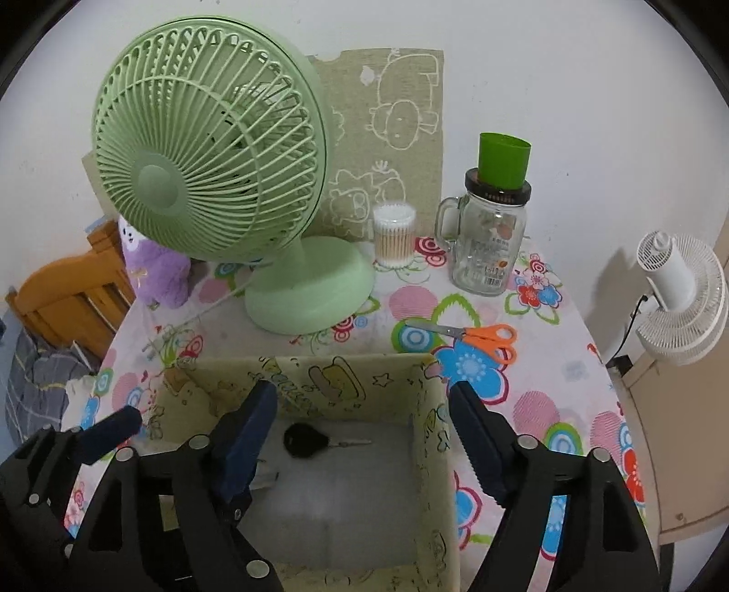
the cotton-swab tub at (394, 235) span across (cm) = 5.2
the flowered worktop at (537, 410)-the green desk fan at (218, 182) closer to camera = green desk fan
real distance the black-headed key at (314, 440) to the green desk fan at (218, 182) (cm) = 20.7
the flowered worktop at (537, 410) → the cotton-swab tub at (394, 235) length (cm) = 25.7
